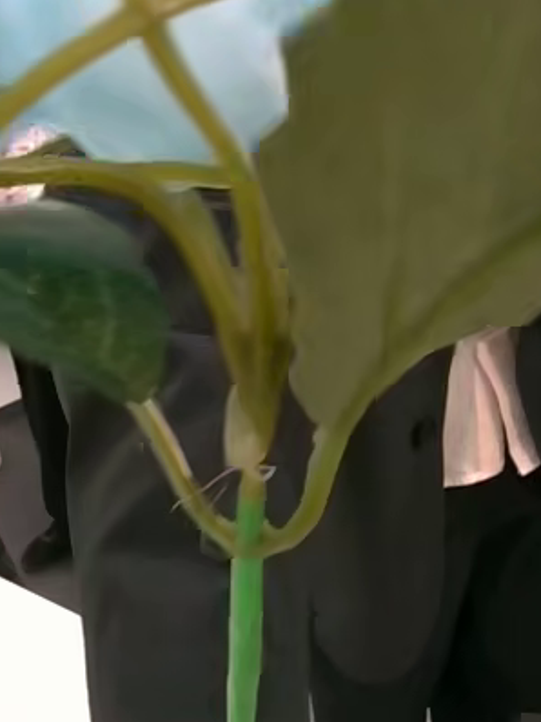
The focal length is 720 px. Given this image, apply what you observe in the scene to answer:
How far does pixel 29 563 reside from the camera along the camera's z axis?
1845 mm

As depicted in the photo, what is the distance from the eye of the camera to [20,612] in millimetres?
623

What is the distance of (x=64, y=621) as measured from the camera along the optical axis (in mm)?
612

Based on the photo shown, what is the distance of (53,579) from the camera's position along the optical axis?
179.7cm
